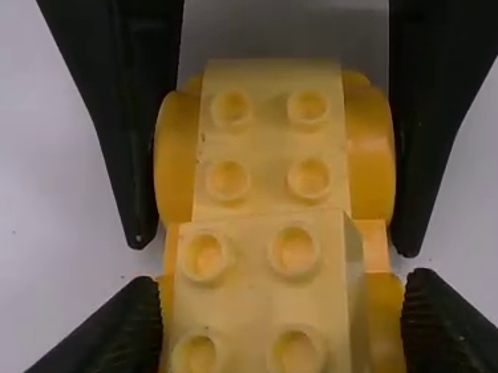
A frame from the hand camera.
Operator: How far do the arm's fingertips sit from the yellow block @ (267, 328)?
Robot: 0.7cm
